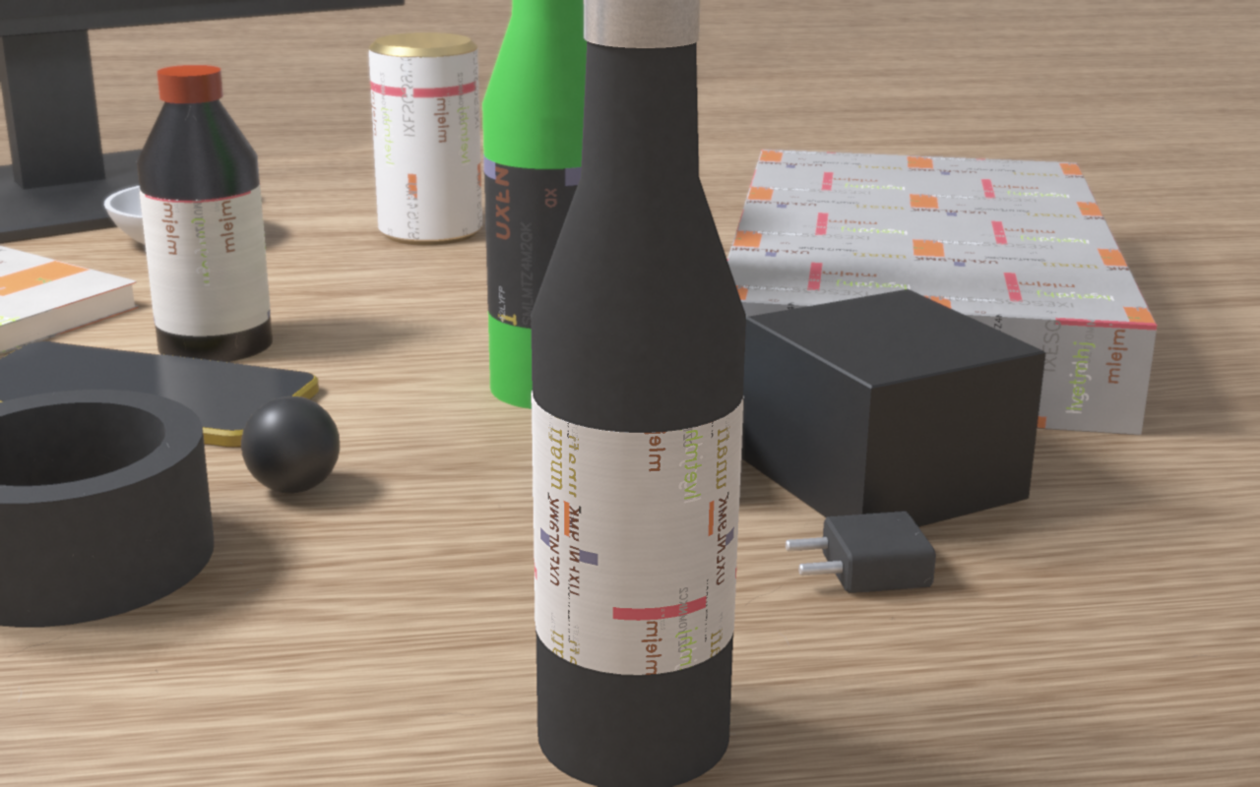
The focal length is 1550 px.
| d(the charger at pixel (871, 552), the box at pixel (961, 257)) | 25.7 centimeters |
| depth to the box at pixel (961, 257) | 77.3 centimeters |
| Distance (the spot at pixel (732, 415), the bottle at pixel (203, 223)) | 40.7 centimeters |
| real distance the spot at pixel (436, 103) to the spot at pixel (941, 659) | 53.4 centimeters |
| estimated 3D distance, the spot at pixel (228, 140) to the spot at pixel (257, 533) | 23.4 centimeters |
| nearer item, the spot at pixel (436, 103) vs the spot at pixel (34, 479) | the spot at pixel (34, 479) |
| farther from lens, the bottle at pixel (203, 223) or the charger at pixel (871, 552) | the bottle |
